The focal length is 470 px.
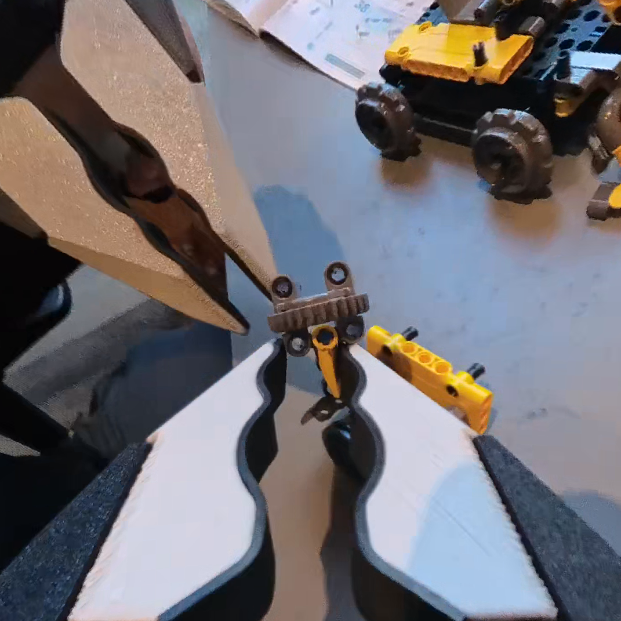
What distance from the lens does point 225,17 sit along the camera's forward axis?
0.51 meters

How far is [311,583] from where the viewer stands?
0.576 ft

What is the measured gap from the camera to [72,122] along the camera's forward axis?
0.16 m

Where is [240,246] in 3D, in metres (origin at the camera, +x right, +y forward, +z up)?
(-0.020, 0.140, 0.016)

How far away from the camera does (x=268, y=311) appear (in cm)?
27.0

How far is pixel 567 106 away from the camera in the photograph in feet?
0.70

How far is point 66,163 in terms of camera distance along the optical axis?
147 mm

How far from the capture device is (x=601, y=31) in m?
0.22

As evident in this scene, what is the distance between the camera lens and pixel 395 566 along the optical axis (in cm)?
6.4

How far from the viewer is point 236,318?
0.14m

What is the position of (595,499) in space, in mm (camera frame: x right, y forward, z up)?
(98, 150, -66)
